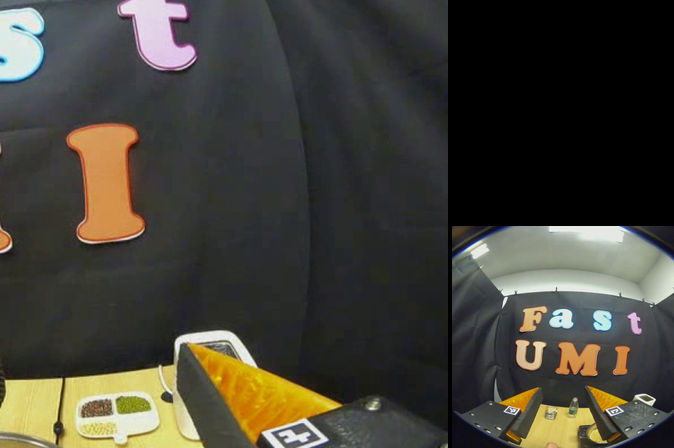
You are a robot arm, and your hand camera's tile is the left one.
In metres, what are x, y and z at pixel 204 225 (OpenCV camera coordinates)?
(-0.047, 0.005, 0.876)

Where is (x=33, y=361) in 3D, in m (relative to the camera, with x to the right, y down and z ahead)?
(-0.433, 0.404, 0.749)

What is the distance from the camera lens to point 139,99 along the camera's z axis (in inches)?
31.01

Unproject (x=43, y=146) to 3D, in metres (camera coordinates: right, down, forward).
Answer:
(-0.392, -0.196, 0.709)

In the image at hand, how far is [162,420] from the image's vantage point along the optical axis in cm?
59.0

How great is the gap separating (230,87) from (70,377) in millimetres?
931

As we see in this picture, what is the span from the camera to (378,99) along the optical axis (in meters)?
0.779

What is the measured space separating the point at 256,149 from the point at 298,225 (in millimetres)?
252

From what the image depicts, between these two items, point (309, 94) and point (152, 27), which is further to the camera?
point (309, 94)

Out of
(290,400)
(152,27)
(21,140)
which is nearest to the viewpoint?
(290,400)

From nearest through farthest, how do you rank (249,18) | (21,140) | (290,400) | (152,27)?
(290,400), (21,140), (152,27), (249,18)

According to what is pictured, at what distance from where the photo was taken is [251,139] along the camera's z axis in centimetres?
90.4

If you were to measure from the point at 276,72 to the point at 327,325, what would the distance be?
77.6 cm

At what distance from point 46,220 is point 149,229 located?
238 millimetres

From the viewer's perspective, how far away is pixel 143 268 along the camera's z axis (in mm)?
830

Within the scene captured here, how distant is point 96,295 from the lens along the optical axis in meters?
0.794

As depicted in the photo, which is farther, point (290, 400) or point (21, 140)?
point (21, 140)

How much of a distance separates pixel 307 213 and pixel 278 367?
507 mm

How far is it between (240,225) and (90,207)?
372mm

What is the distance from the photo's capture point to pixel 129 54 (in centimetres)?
76.9

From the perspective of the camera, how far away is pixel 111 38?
0.744 metres

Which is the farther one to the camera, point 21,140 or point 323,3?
point 323,3

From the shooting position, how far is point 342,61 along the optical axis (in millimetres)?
828
